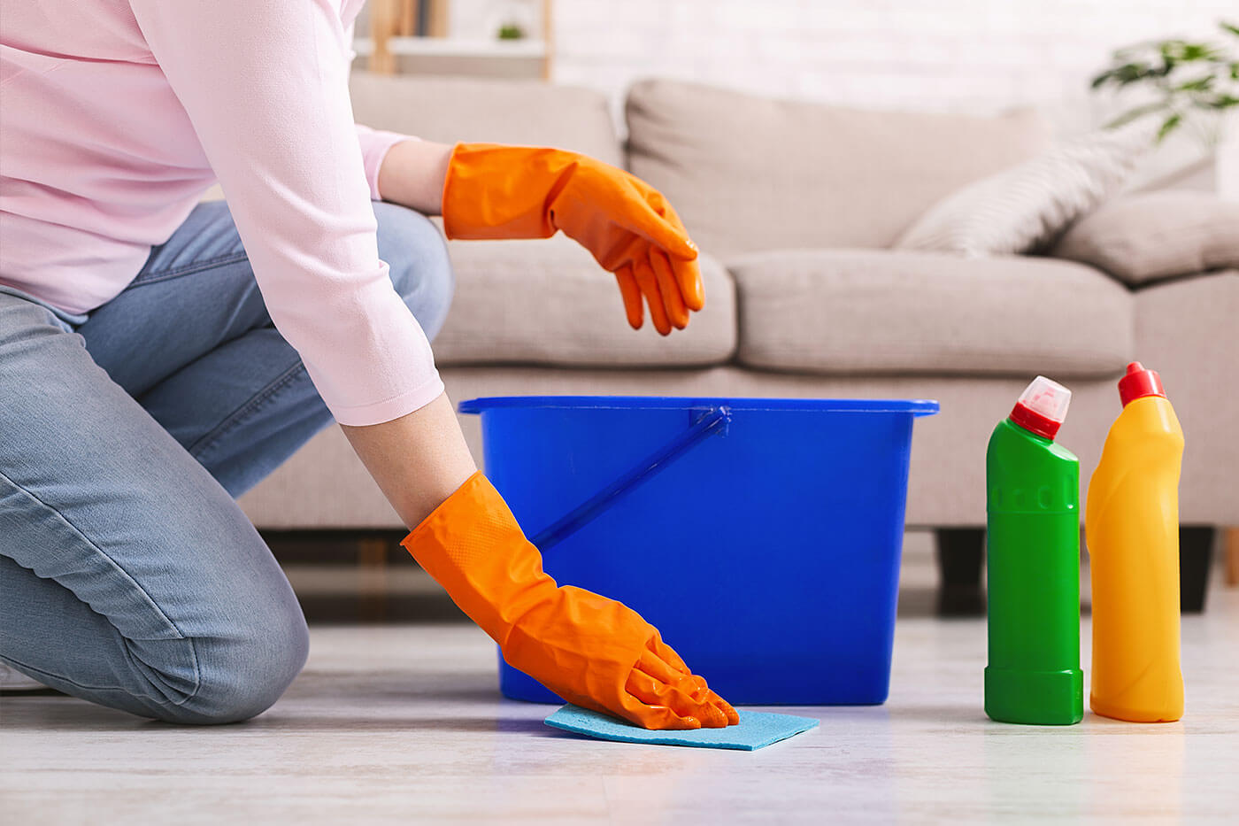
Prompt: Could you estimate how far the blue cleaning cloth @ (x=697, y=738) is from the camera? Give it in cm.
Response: 132.6 cm

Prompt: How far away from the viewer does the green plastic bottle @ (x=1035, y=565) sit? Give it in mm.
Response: 1386 mm

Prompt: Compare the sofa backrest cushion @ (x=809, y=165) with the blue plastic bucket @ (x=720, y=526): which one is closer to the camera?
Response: the blue plastic bucket

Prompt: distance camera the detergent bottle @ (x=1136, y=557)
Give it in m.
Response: 1.389 m

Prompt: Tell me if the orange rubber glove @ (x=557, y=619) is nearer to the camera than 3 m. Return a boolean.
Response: true

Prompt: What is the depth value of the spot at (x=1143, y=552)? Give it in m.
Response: 1.388 m

